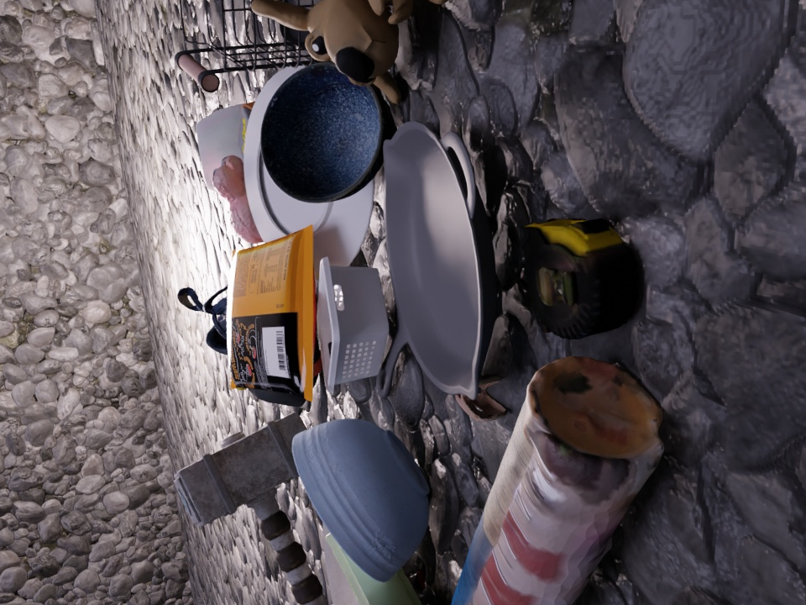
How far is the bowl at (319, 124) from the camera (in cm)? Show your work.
Edges: (325, 63), (325, 202)
Physical size ~ 11.7 cm
Apparent size = 202 - 63 = 139 px
Focal length ~ 770 px
Distance = focal length * physical size / apparent size = 770 * 11.7 / 139 = 64.8 cm
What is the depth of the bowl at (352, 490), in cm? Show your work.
Edges: (309, 428), (399, 571)
Physical size ~ 15.0 cm
Apparent size = sqrt((399 - 309)**2 + (571 - 428)**2) = 169 px
Distance = focal length * physical size / apparent size = 770 * 15.0 / 169 = 68.3 cm
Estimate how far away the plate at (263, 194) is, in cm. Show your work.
Edges: (259, 93), (349, 264)
Physical size ~ 18.9 cm
Apparent size = sqrt((349 - 259)**2 + (264 - 93)**2) = 193 px
Distance = focal length * physical size / apparent size = 770 * 18.9 / 193 = 75.4 cm
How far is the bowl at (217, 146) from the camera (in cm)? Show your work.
Edges: (224, 108), (212, 185)
Physical size ~ 9.9 cm
Apparent size = sqrt((224 - 212)**2 + (185 - 108)**2) = 78 px
Distance = focal length * physical size / apparent size = 770 * 9.9 / 78 = 97.7 cm
